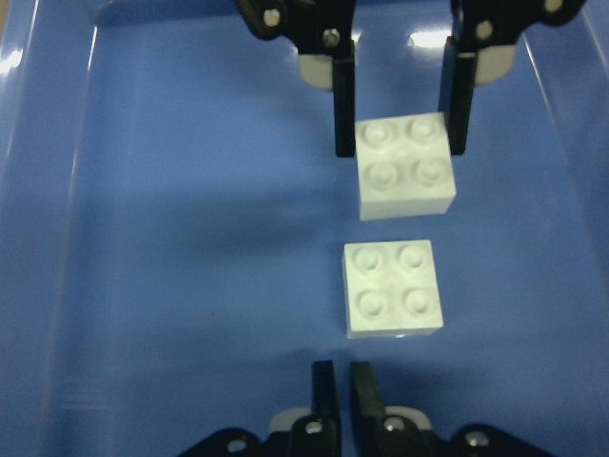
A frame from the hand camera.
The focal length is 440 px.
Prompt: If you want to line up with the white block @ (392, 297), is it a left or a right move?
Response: Looks like right.

